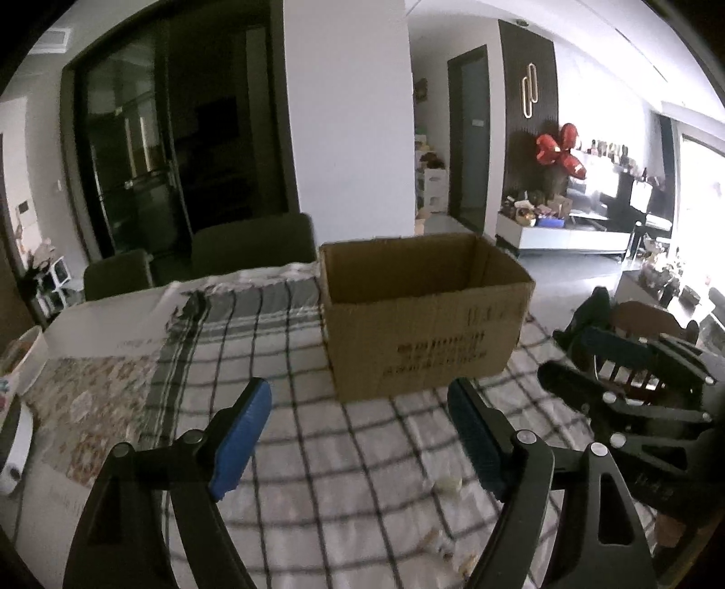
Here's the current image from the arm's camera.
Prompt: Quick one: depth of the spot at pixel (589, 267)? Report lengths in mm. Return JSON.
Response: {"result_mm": 2120}

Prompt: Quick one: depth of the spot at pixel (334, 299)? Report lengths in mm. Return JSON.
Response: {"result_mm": 401}

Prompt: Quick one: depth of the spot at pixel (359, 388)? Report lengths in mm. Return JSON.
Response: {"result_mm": 315}

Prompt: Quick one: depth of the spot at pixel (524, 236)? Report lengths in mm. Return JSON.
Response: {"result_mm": 1926}

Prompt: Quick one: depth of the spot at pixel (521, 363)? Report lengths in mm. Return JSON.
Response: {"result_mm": 359}

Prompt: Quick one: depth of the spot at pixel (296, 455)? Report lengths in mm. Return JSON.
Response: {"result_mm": 274}

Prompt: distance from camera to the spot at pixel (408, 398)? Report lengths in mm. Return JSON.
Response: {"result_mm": 334}

